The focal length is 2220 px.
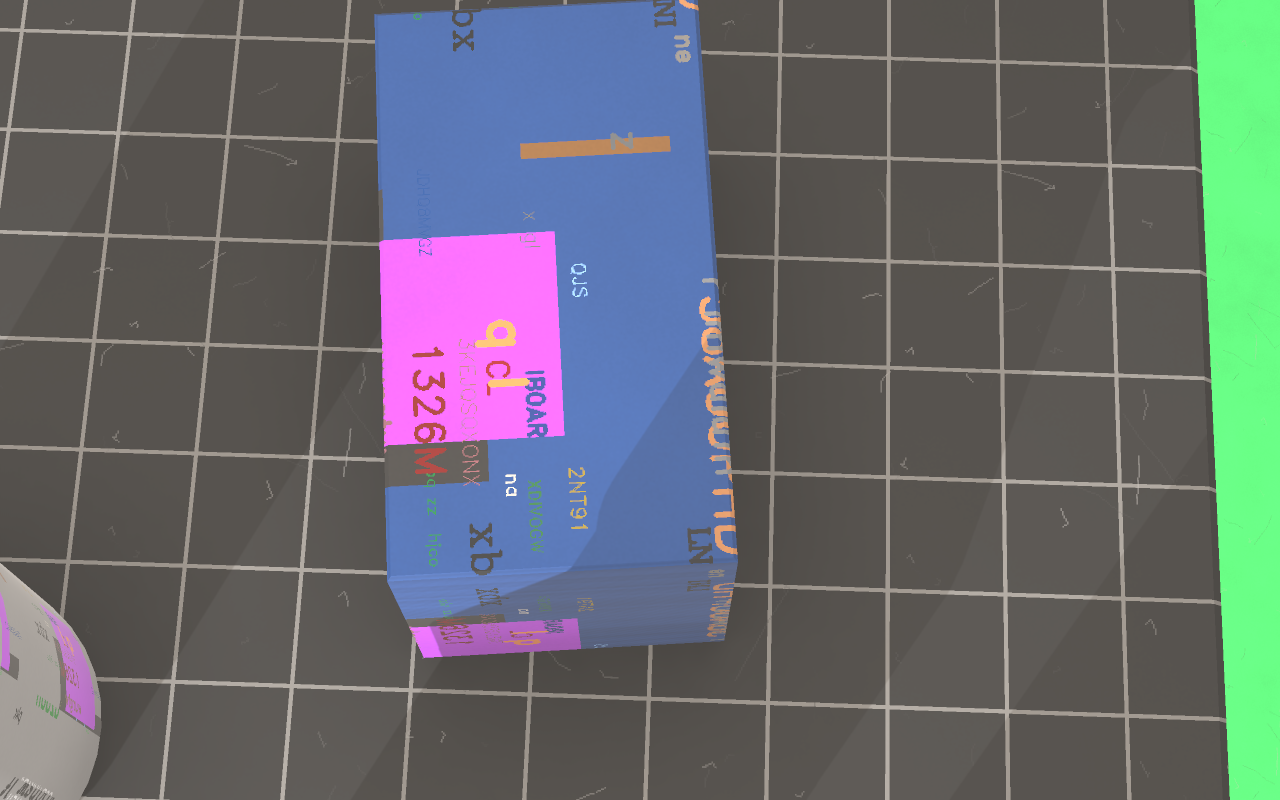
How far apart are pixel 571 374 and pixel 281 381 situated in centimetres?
10.1

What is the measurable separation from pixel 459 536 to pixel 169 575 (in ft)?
0.328

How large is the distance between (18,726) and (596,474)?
0.114m

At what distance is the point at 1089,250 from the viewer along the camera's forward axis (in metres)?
0.497

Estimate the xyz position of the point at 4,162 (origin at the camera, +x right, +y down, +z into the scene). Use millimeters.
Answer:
(-144, -54, 504)

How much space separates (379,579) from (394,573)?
0.247ft

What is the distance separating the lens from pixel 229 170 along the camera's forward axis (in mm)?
503

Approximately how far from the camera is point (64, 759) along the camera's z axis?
1.429 ft

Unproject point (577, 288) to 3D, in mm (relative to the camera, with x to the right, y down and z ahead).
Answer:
(-12, -21, 417)

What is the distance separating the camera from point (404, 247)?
0.420 meters

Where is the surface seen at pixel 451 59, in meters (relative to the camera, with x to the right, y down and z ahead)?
(-0.037, -0.066, 0.432)

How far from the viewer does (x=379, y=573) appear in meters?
0.475

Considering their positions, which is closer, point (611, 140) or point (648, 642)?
point (611, 140)

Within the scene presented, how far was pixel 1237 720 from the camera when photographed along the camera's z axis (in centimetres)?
120.2

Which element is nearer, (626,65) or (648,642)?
(626,65)

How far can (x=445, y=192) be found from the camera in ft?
1.388

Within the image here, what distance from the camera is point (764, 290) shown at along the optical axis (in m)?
0.495

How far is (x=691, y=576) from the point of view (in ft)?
1.348

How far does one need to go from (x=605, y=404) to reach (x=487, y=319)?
2.8cm

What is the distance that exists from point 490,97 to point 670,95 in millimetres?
35
